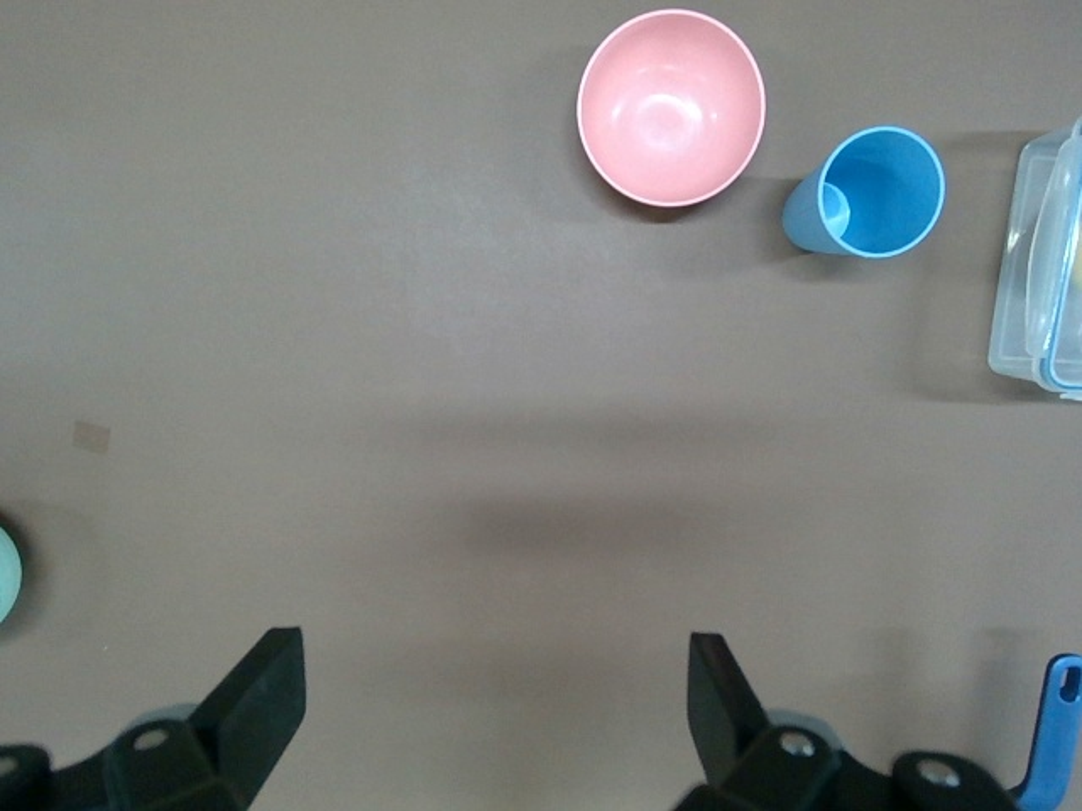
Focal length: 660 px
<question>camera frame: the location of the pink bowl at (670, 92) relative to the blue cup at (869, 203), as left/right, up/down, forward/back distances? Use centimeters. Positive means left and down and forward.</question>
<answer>+15.1, -8.7, +0.5</answer>
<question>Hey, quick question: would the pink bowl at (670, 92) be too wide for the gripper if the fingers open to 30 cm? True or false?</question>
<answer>False.</answer>
